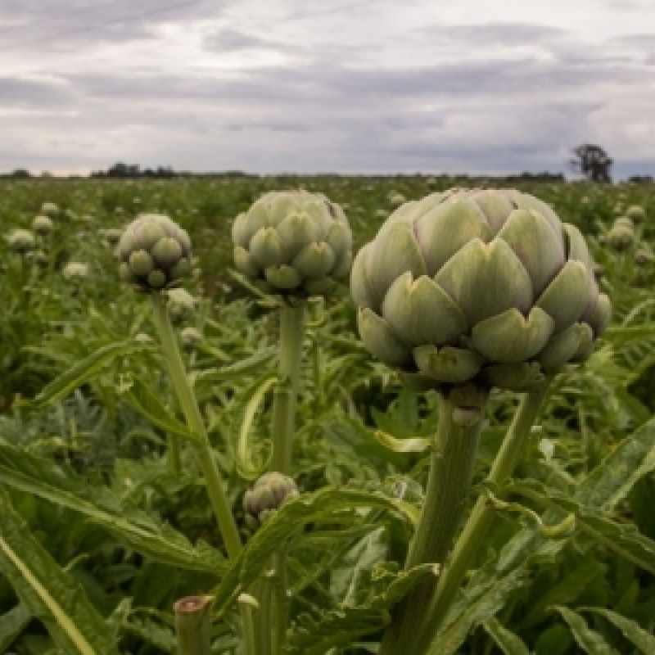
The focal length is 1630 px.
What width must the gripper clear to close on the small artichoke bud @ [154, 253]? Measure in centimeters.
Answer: 5.0 cm
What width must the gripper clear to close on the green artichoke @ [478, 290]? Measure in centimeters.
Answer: 11.6 cm
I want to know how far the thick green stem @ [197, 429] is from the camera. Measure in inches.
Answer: 39.8 in
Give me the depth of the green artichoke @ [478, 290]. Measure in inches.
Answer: 28.4 in
